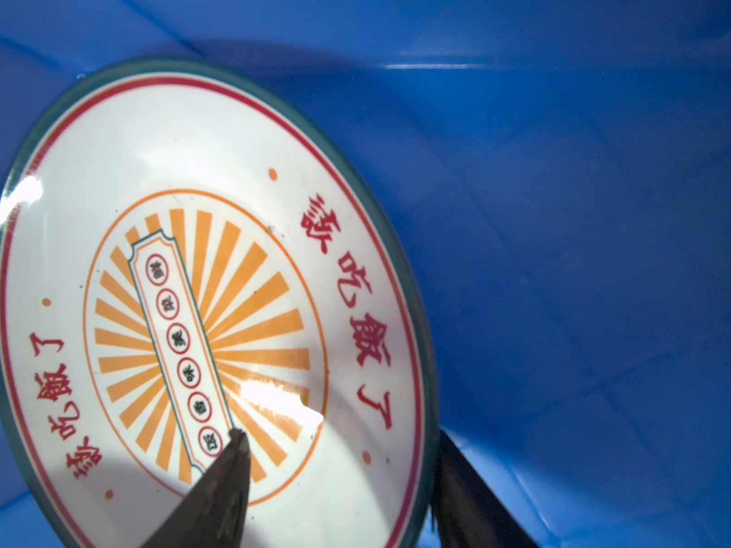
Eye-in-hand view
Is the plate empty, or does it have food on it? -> It is empty
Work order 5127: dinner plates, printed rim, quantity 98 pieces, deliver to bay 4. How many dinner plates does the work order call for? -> 98 pieces
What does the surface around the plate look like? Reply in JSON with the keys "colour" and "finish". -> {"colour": "blue", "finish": "shiny"}
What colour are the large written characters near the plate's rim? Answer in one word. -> Red
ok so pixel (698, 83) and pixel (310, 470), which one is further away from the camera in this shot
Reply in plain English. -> Pixel (310, 470) is further.
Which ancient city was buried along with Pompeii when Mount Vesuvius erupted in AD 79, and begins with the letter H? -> Herculaneum
